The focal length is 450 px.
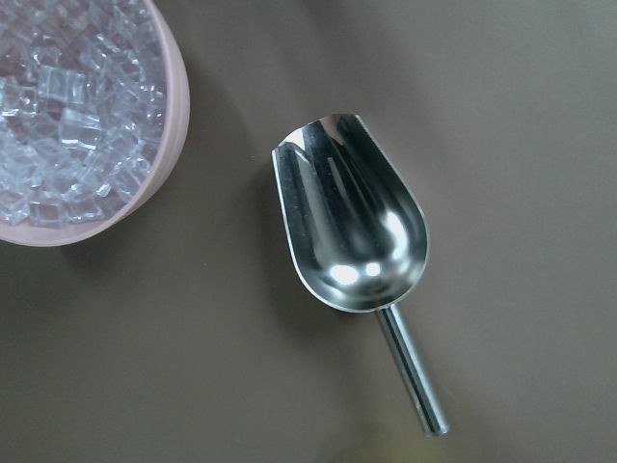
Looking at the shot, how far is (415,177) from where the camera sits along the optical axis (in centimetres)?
33.6

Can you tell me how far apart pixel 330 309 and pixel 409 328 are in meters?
0.06

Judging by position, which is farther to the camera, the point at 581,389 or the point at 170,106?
the point at 581,389

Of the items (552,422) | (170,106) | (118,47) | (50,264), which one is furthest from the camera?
(50,264)

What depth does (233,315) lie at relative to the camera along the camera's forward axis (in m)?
0.37

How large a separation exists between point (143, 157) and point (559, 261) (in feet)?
1.03

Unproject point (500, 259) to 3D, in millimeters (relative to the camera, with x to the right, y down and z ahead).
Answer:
(143, 22, 333)

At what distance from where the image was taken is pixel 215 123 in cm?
35.5

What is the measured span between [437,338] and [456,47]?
21.7 centimetres

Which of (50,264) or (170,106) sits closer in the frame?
(170,106)

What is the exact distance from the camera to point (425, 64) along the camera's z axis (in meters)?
0.33

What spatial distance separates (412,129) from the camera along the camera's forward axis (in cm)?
33.2

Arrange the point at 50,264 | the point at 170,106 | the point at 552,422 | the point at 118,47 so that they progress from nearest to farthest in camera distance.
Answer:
the point at 170,106, the point at 118,47, the point at 552,422, the point at 50,264

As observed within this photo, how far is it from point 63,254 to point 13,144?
0.343 feet

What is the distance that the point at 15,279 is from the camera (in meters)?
0.40

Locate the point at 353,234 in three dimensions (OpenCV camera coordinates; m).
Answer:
(0.031, 0.003, 0.322)

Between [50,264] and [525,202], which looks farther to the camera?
[50,264]

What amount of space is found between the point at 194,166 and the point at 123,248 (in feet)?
0.31

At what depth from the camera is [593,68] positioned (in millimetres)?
309

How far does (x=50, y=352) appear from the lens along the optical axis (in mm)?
405

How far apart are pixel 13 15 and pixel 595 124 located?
1.369ft

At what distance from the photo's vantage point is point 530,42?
1.027 feet

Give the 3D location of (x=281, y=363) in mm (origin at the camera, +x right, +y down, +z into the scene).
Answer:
(-24, 111, 371)
